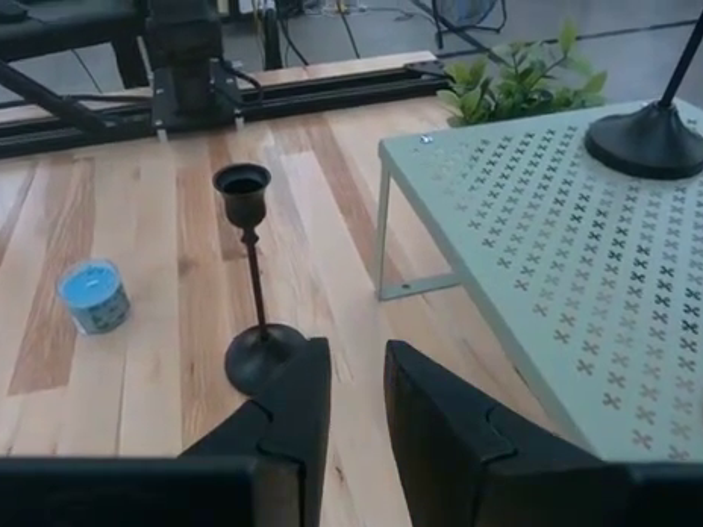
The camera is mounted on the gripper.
Query: What's the depth to the blue holder at column 90, row 285?
Result: about 409 mm
Query: How far does the blue holder at column 90, row 285 extend at its longest?
Result: about 63 mm
